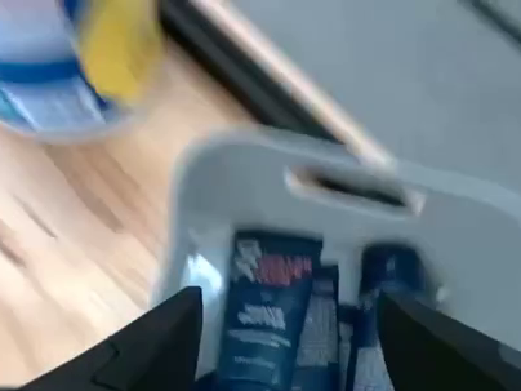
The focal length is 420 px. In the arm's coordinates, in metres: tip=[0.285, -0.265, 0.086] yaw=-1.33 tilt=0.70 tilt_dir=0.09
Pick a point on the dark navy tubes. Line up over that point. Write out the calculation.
Dark navy tubes: at (270, 328)
Where the gripper would land: (259, 329)
Gap right in the picture ≈ 0.004 m
Gap up in the picture ≈ 0.000 m
Picture right, in the arm's axes = (cos(yaw), sin(yaw)) = (cos(-1.33), sin(-1.33)) = (0.238, -0.971)
Picture up, in the arm's axes = (-sin(yaw), cos(yaw)) = (0.971, 0.238)
Move = gap right × picture right + gap up × picture up = 0.004 × (0.238, -0.971) + 0.000 × (0.971, 0.238) = (0.001, -0.004) m
Goal = tip + move = (0.285, -0.265) + (0.001, -0.004) = (0.286, -0.269) m
Length of the move = √(0.001² + (-0.004)²) = 0.004 m
Lined up to begin with (within 0.02 m)? 0.004 < 0.02, so yes
